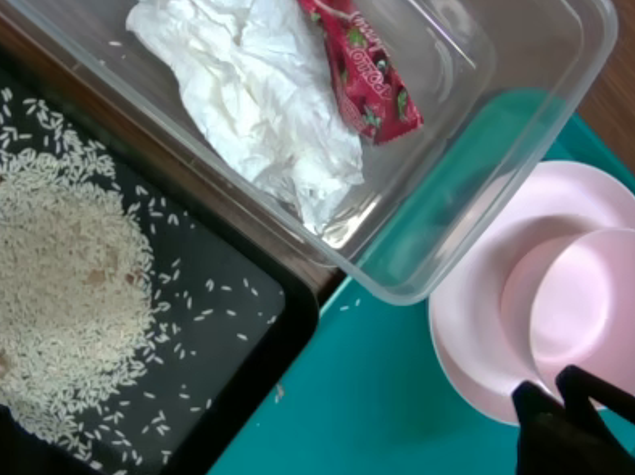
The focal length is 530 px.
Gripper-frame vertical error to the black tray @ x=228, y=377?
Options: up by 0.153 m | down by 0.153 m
down by 0.153 m
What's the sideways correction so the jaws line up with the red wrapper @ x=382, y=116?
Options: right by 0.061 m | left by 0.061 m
right by 0.061 m
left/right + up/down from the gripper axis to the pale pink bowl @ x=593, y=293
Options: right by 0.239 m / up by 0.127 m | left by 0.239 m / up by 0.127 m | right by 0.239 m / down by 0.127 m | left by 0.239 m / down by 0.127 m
right by 0.239 m / down by 0.127 m
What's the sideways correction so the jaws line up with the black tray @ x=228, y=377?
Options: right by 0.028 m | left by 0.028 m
left by 0.028 m
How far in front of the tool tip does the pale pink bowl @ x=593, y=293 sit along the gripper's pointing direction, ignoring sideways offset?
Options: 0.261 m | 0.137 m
0.261 m
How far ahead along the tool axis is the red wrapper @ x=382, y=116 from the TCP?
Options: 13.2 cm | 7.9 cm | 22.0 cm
22.0 cm
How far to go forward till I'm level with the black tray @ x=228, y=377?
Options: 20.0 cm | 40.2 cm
20.0 cm
